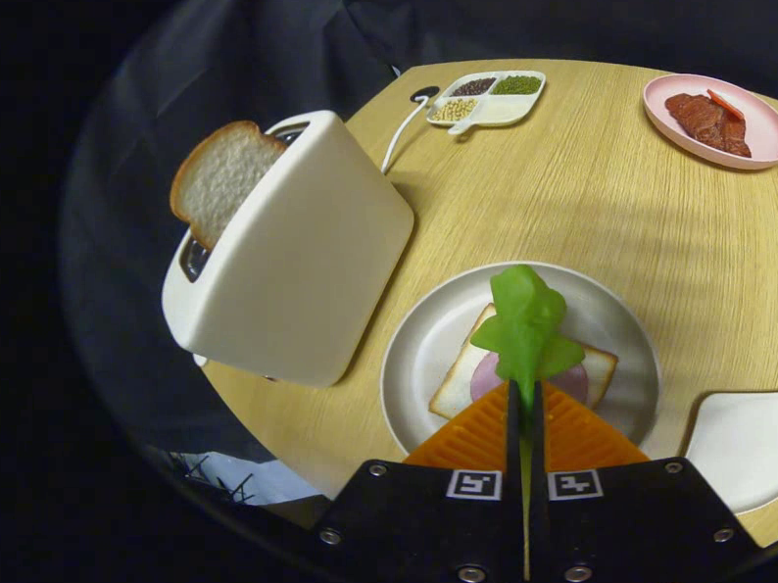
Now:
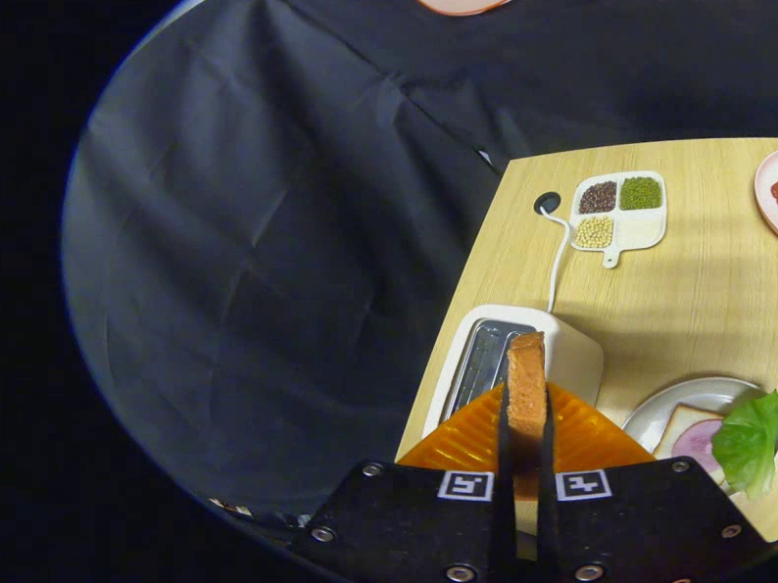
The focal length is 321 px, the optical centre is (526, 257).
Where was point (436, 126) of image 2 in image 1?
[359, 36]
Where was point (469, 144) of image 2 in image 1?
[384, 57]
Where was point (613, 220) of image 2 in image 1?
[477, 102]
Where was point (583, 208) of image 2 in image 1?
[454, 93]
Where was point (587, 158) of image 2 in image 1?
[482, 65]
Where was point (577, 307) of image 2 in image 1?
[409, 176]
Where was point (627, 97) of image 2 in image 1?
[545, 21]
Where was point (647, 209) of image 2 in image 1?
[516, 95]
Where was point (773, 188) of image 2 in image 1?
[668, 100]
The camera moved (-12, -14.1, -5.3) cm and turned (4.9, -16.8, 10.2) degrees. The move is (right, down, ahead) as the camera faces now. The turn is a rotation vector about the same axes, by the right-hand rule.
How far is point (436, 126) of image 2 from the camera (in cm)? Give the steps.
Same point in image 1: (359, 36)
Lens distortion: too large to triangulate
Estimated depth ~ 80.9 cm
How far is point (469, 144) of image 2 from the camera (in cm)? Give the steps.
Same point in image 1: (384, 57)
Lens distortion: too large to triangulate
Estimated depth ~ 88.8 cm
